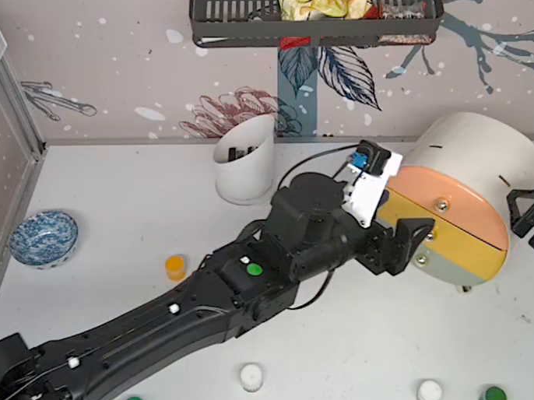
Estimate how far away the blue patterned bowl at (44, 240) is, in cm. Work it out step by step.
Edge pixels: (44, 211), (44, 268)
Actual size ≈ 10.4 cm
Size in pixels = 268 - 211 = 57 px
Focal length ≈ 570 px
Depth = focal length × actual size / size in pixels = 570 × 10.4 / 57 = 104.0 cm
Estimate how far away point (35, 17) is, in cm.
105.2
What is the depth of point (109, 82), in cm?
116.5
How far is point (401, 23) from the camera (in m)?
0.906
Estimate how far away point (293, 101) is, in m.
1.219
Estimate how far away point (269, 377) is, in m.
0.890
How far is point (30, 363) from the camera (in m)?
0.444
